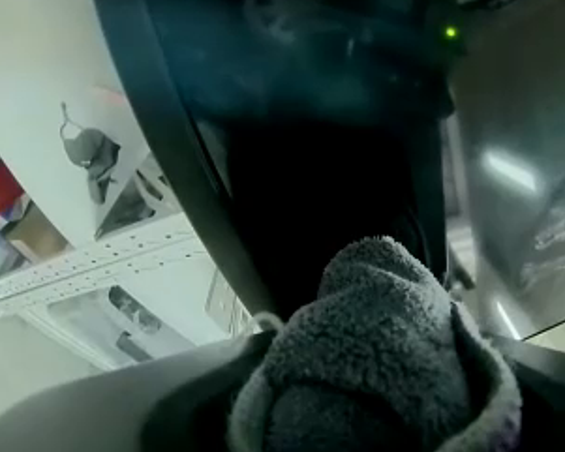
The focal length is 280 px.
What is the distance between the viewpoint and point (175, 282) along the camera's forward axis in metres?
0.743

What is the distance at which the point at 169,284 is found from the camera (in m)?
0.718

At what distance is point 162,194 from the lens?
0.781 metres

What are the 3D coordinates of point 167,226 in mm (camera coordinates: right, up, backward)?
(-197, -2, -503)

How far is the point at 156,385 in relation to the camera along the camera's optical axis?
0.085m

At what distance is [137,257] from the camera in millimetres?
559

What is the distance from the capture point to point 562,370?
56 millimetres

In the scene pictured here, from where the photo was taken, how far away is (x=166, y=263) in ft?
1.885

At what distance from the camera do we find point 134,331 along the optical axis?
0.739 meters

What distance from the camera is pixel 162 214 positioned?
1.624 ft

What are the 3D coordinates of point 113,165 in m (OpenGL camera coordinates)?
(-0.356, 0.114, -0.581)
